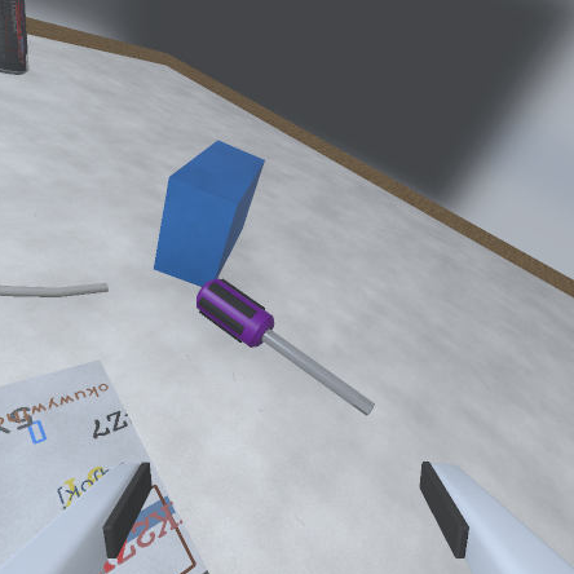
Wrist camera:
The gripper, to aim squarely at the block seen at (206, 212), must move in the image up.
The block seen at (206, 212) lies to the gripper's left.
Relative to the gripper, the screwdriver seen at (256, 330) is on the left.
Using the gripper's own axes, the move from the fingertips to the spot at pixel (62, 317) is 4.6 inches to the left, 0.8 inches up and 3.6 inches forward.
The gripper's remaining advance to be level with the screwdriver seen at (256, 330) is 4.2 inches.
The gap between the jaw tips and the spot at pixel (411, 372) is about 7.2 inches.
